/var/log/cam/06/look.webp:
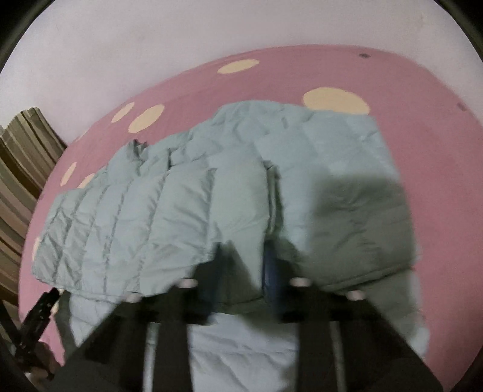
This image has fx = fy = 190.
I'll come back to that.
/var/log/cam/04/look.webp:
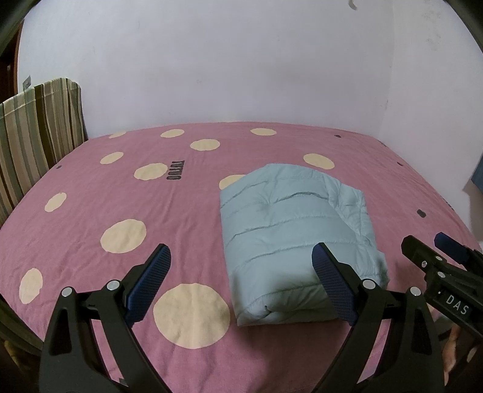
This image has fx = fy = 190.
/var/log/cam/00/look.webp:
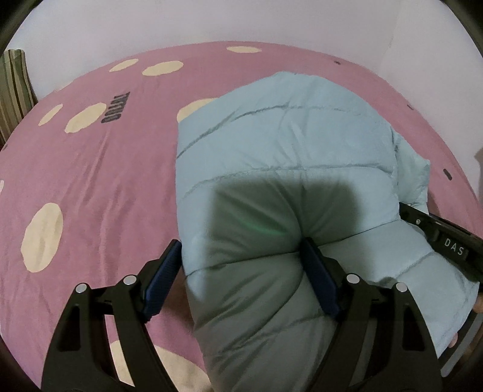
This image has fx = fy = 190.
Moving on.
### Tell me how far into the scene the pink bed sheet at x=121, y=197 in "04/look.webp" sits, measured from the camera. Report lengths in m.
0.390

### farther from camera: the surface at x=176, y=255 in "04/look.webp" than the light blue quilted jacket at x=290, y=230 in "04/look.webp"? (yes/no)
Yes.

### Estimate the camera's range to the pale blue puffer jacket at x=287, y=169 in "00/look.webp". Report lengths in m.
0.105

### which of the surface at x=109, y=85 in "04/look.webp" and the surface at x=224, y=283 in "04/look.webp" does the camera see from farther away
surface at x=109, y=85 in "04/look.webp"

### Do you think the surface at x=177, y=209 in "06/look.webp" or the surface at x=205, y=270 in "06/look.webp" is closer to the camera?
surface at x=205, y=270 in "06/look.webp"

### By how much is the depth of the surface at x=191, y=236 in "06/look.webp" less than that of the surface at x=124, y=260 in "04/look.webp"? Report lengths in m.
0.107

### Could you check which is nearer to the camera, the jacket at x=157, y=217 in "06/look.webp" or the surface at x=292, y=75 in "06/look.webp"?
jacket at x=157, y=217 in "06/look.webp"

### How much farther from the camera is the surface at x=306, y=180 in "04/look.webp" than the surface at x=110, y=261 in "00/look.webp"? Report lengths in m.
0.197

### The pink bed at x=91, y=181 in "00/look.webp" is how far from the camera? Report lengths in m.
0.163

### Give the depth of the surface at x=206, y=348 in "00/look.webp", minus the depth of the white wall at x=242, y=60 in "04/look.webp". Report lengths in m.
-0.598

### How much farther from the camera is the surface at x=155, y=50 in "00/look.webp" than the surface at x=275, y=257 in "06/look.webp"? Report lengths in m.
0.337

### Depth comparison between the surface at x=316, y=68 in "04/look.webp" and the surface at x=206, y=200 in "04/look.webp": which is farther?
surface at x=316, y=68 in "04/look.webp"

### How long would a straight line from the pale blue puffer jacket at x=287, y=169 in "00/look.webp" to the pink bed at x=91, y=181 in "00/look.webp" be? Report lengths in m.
0.210

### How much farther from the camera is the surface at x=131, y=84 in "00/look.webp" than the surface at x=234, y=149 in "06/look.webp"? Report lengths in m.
0.103

